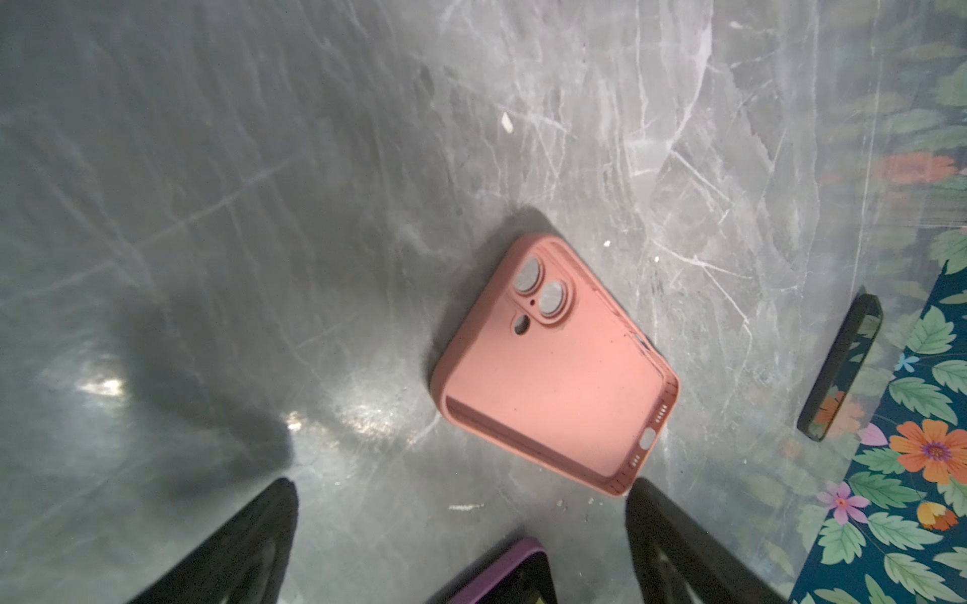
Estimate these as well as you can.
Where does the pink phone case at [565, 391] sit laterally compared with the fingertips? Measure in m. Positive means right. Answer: 0.050
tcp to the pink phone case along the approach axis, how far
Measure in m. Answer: 0.063
